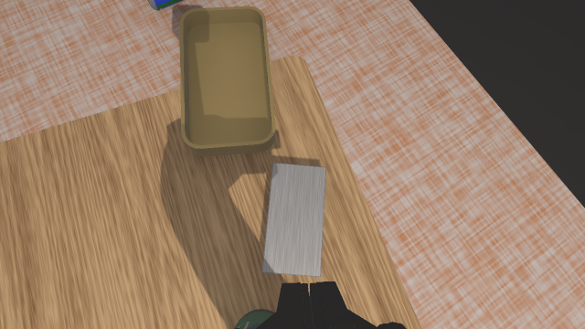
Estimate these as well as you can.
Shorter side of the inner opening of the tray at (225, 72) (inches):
4 inches
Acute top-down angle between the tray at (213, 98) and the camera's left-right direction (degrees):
84 deg
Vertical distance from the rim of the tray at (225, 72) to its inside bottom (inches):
1 inch
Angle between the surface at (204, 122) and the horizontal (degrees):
0 deg
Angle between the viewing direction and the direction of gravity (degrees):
17 deg
